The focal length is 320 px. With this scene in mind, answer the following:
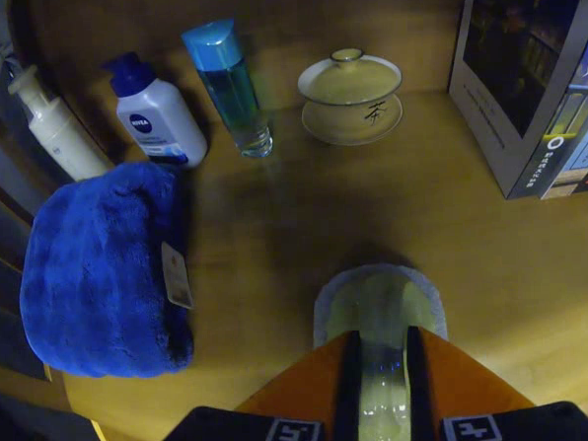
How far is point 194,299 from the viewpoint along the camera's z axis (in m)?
0.230

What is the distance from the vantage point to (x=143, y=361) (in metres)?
0.161

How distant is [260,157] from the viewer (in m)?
0.297

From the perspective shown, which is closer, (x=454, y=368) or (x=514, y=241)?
(x=454, y=368)

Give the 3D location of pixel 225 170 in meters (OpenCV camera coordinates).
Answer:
(-0.066, -0.052, 0.297)

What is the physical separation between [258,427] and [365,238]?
0.180 meters

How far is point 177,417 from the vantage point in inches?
7.14

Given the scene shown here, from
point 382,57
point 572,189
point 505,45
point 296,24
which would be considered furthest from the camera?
point 382,57

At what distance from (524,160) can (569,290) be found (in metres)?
0.117

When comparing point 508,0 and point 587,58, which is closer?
point 587,58

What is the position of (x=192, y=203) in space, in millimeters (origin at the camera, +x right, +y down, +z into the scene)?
(-93, -16, 283)

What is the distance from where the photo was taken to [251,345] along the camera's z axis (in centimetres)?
20.3

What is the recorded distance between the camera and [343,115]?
0.793ft

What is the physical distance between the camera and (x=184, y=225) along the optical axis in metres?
0.266

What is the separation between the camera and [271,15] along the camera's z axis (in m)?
0.227

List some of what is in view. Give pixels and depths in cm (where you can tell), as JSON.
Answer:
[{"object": "small paper tag", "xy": [176, 275], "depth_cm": 21.6}, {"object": "folded blue towel", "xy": [100, 275]}, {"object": "dark blue cap", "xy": [130, 77], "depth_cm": 20.5}, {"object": "cream pump bottle", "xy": [55, 127]}, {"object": "wooden countertop", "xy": [514, 256], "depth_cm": 19.0}, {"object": "pale lidded tea bowl", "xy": [349, 96], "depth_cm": 22.3}]

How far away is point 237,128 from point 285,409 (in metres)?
0.240

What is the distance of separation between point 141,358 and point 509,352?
22.8 centimetres
